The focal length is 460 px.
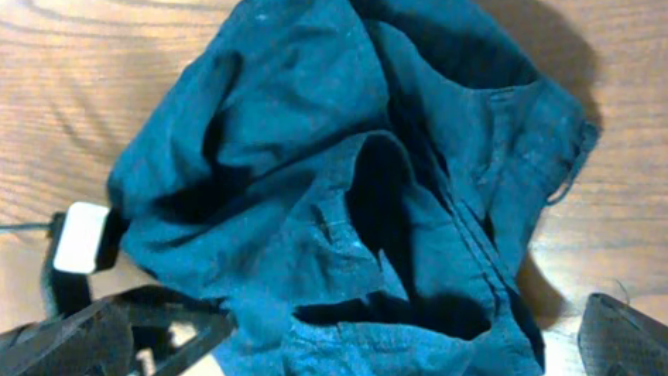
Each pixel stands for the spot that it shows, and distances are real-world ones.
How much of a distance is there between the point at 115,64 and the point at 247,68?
0.173 meters

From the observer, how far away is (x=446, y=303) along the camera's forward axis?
0.260m

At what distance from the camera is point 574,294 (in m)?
0.248

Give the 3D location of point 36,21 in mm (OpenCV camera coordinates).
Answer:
(-284, -159, 438)

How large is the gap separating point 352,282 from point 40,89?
38.3cm

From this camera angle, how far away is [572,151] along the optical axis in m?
0.226

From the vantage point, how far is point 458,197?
245mm

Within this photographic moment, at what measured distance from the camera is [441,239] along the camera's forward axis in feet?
0.840

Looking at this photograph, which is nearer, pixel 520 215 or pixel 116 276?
pixel 520 215

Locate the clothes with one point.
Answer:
[356, 183]

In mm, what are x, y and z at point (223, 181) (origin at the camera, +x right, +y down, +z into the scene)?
(-72, -5, 306)

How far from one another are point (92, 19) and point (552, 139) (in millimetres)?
388

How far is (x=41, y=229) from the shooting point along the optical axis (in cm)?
46.7

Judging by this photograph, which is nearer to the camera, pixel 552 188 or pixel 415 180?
pixel 552 188

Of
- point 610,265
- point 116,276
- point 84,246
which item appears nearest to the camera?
point 610,265

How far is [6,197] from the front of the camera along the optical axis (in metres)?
0.490

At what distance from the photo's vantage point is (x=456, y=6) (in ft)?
0.813

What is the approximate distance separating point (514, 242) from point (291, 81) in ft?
0.523
